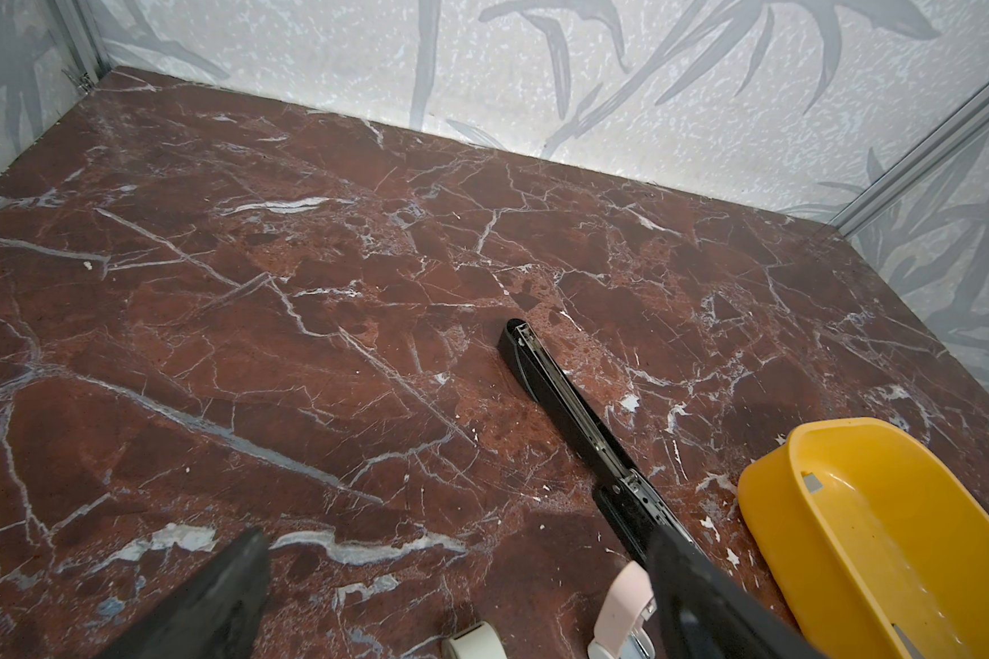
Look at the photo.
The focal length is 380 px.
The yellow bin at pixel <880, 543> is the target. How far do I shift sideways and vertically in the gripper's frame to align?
Right: 35.7 centimeters and down: 20.4 centimeters.

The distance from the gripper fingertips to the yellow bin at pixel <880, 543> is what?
43.6 centimeters.

